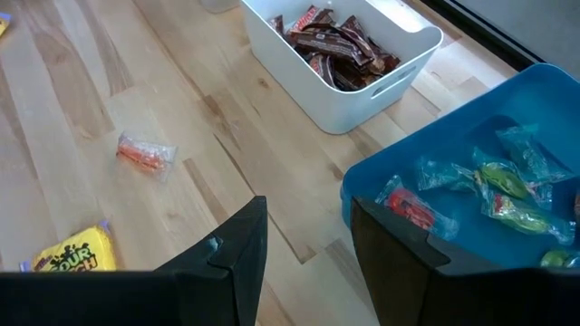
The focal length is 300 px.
Measured from the fingertips, the white bin seen at x=339, y=109 is 18.2 cm away.
Aligning the claw with the blue plastic bin seen at x=536, y=99 in the gripper's frame takes 24.9 cm right and 0.9 cm up.
Ignoring sideways offset, the blue plastic bin seen at x=536, y=99 is ahead of the fingertips along the gripper's pointing direction by 21.4 cm.
